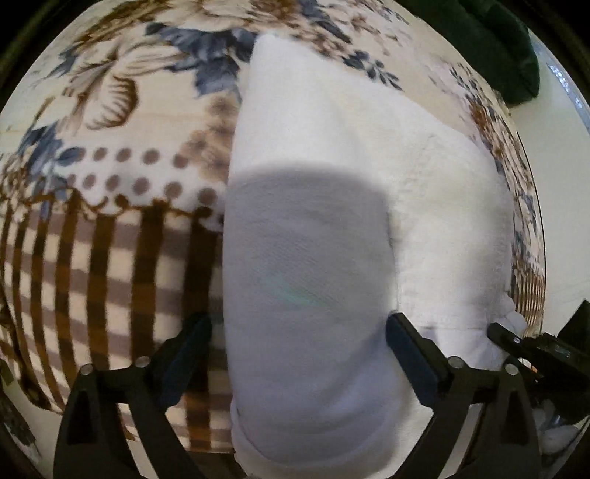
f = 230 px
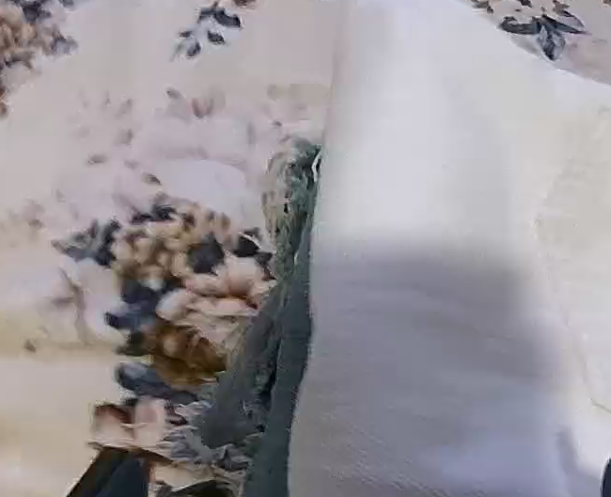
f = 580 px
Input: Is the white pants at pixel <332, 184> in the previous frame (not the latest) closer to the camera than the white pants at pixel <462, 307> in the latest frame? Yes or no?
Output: Yes.
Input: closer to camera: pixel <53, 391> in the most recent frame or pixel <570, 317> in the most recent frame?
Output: Pixel <570, 317> in the most recent frame.
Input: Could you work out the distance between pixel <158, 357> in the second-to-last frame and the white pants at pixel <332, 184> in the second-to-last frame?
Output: 11.4cm.
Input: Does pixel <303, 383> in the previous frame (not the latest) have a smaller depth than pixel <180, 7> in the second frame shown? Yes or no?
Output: Yes.
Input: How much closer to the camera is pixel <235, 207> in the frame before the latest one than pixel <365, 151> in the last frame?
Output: 5.5cm.
